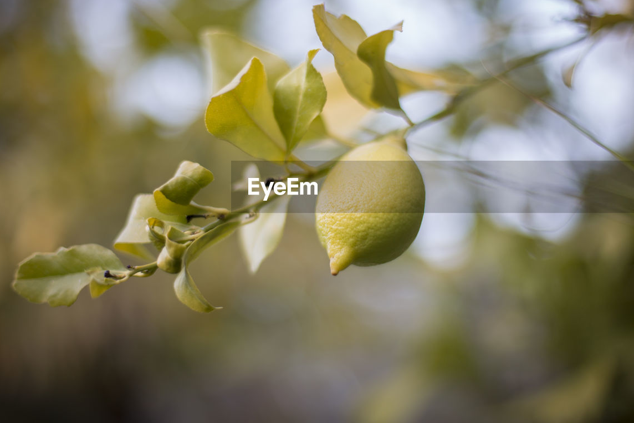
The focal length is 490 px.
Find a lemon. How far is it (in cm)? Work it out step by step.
Position in the image: (371, 205)
Edge pixels: (337, 274), (400, 139)
Size in pixels = √((400 - 337)² + (274 - 139)²) = 149 px
True size ≈ 7.8 cm
Distance from the camera = focal length · true size / size in pixels = 490 · 7.8 / 149 = 25.7 cm
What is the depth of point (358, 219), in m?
0.253
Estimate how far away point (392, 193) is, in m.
0.252
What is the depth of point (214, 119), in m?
0.251
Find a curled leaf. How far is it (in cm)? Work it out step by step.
Position in the image: (64, 274)
Edge pixels: (14, 288), (117, 258)
Size in pixels = √((117 - 14)² + (288 - 258)²) = 107 px
True size ≈ 5.6 cm
Distance from the camera = focal length · true size / size in pixels = 490 · 5.6 / 107 = 25.6 cm
